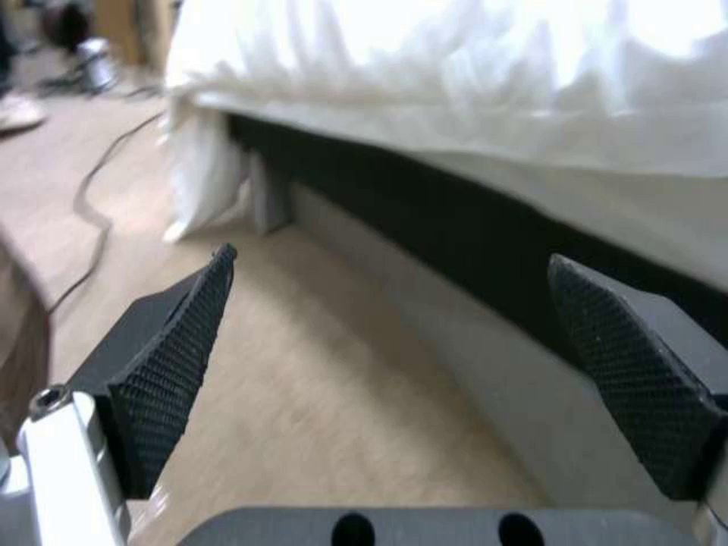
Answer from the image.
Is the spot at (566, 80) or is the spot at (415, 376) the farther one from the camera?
the spot at (415, 376)
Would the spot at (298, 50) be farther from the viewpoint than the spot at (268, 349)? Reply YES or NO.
NO
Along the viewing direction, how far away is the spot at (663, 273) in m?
roughly 0.351 m
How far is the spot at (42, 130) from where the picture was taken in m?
roughly 1.291 m
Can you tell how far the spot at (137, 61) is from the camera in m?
roughly 2.042 m
